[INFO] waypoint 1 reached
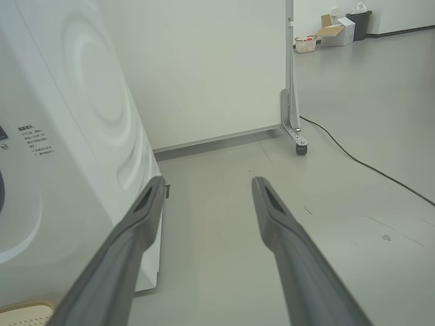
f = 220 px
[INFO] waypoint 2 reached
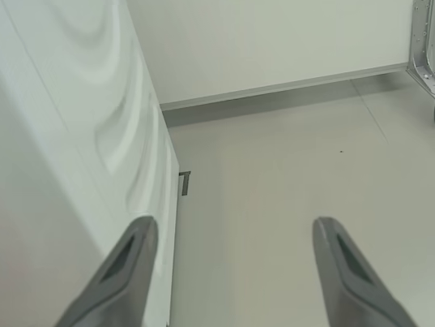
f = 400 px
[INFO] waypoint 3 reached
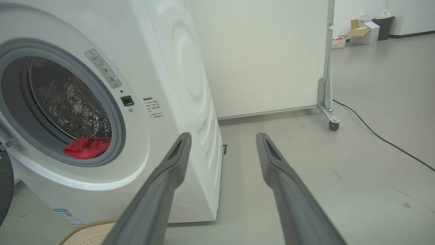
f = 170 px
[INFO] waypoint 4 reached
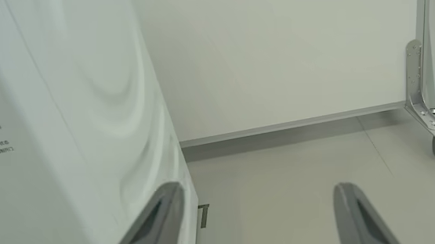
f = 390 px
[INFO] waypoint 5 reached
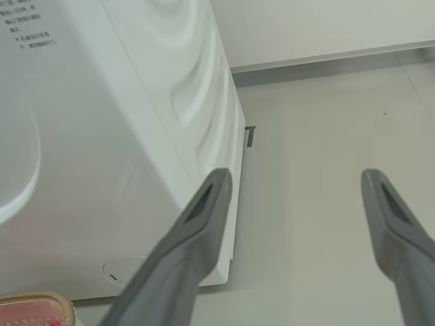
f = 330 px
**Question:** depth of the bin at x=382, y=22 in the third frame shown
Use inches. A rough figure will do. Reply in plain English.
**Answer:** Maybe 94 in.

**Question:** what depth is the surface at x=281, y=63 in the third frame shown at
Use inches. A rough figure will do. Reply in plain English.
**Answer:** Around 33 in.

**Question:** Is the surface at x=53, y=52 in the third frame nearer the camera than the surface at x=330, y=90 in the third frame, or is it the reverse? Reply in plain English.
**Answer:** The surface at x=53, y=52 in the third frame is closest.

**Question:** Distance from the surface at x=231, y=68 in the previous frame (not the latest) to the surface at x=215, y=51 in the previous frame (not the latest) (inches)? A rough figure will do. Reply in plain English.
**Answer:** Looks like 2 in.

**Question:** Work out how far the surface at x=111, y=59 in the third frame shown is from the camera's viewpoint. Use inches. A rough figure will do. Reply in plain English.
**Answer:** Its depth is about 12 in.

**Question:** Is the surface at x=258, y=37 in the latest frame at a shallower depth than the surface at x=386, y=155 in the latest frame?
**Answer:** no

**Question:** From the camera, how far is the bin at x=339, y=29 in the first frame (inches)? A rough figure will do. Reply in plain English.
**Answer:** Maybe 114 in.

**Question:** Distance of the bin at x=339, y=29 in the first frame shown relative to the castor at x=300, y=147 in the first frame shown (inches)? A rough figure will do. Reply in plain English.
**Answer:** About 110 in.

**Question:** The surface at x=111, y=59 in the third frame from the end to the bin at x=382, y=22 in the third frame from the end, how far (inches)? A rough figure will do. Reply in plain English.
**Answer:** They're about 150 in apart.

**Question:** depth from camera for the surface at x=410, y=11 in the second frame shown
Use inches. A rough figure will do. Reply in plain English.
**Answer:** 35 in.

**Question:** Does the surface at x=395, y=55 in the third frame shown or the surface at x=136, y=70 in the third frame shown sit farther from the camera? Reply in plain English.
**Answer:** The surface at x=395, y=55 in the third frame shown is further away.

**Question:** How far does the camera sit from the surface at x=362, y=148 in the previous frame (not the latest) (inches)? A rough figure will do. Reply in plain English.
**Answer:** Roughly 38 in from the viewpoint.

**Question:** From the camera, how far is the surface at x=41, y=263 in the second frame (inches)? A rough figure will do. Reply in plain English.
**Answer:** 15 in from the camera.

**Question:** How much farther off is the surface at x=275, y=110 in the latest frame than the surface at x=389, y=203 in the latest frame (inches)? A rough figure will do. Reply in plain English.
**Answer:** Close to 32 in.

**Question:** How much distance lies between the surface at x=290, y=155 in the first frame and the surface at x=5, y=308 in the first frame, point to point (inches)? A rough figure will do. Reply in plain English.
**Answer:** 39 in or so.

